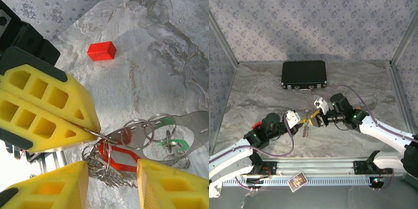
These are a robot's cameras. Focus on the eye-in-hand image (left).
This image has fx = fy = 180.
Let me know the length of the small red block at column 101, row 51. A rough figure will do. 7 cm
Looking at this photo, what's the depth of the red-headed key at column 121, row 158? A rough figure will do. 12 cm
Width of the small red block at column 101, row 51 please. A rough figure will do. 4 cm
Give an estimate of the distance between the red-headed key at column 121, row 158 and the small red block at column 101, row 51. A rough figure will do. 32 cm
depth from camera for the small red block at column 101, row 51
A rough figure will do. 40 cm
